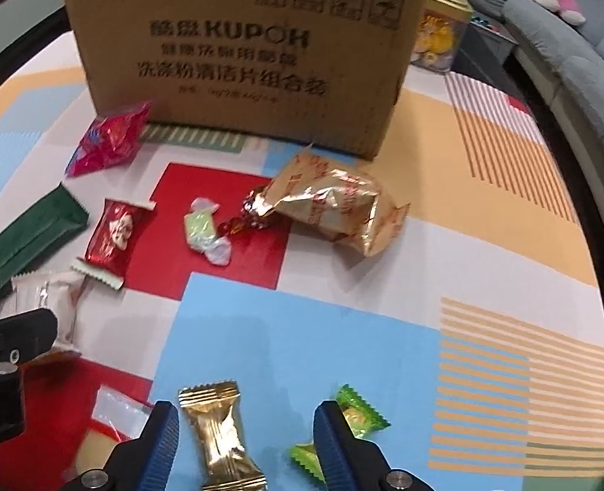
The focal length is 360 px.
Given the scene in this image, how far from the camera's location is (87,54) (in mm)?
211

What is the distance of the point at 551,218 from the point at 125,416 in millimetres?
368

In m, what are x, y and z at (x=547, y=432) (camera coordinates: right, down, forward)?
(0.166, 0.107, 0.174)

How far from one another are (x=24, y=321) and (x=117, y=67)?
20.4 cm

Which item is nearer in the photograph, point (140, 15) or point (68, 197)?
point (140, 15)

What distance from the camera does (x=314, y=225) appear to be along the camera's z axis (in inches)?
8.25

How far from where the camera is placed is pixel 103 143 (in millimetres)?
225

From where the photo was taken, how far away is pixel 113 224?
7.51 inches

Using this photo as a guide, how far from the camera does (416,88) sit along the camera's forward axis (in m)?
0.364

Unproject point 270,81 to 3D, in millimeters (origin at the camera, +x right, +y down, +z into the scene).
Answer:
(-17, -111, 229)

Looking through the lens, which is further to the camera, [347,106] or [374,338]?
[347,106]

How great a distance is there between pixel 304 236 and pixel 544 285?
191 millimetres

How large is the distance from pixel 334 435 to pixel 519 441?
158 mm

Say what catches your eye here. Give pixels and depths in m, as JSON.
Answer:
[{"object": "cardboard box", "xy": [240, 41], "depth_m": 0.205}]

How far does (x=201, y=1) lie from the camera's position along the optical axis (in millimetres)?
181

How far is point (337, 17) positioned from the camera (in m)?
0.183

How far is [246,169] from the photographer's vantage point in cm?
25.3
